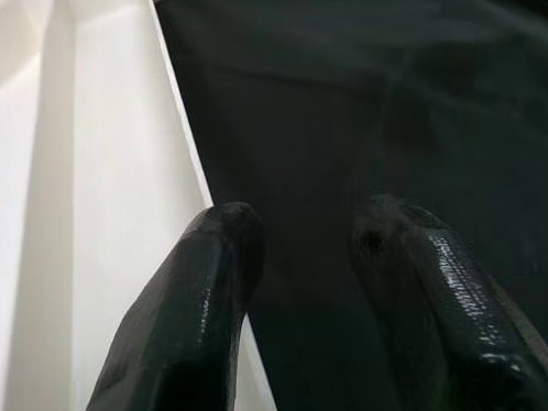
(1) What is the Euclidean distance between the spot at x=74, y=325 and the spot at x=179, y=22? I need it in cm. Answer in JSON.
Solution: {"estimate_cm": 22.3}
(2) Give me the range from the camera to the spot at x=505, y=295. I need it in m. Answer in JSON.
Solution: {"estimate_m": 0.064}
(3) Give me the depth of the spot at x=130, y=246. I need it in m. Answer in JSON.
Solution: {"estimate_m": 0.167}
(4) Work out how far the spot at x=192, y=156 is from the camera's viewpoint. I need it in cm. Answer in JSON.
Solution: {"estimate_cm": 16.2}
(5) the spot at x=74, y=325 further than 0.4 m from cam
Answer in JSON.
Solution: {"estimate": false}
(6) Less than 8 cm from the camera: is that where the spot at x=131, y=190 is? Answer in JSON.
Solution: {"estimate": false}
